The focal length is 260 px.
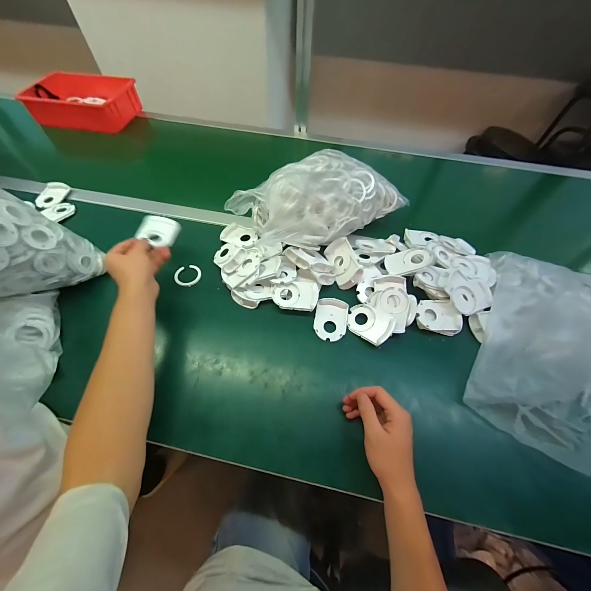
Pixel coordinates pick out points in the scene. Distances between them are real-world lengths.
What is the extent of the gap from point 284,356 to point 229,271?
20.2 cm

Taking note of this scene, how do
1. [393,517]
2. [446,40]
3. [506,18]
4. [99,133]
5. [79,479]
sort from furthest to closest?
[446,40] > [506,18] > [99,133] > [393,517] > [79,479]

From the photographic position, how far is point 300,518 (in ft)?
1.60

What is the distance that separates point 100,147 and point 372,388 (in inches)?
47.53

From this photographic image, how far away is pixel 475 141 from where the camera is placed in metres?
1.42

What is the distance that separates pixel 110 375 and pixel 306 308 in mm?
304

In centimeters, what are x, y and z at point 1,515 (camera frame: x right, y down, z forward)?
(-35.3, 26.4, 31.0)

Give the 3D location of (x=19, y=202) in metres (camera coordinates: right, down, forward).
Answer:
(-0.444, -0.150, 0.416)

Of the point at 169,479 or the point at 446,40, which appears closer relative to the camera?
the point at 169,479

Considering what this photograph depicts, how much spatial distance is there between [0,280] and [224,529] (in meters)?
0.55

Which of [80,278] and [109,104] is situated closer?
[80,278]

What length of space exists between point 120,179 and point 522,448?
4.624 feet

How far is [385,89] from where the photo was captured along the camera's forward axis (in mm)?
1825

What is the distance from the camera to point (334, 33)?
1.82m

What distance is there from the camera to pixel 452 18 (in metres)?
1.52

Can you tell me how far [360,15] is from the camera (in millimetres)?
1709

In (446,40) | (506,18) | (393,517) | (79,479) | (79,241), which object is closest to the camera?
(79,479)

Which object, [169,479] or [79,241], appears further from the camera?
[169,479]

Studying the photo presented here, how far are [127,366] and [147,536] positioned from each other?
3.765ft

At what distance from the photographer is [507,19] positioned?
4.441 feet

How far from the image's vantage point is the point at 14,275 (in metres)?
0.40

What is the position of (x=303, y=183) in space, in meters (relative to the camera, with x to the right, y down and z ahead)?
(0.016, -0.214, 0.494)

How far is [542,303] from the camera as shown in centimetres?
43.2
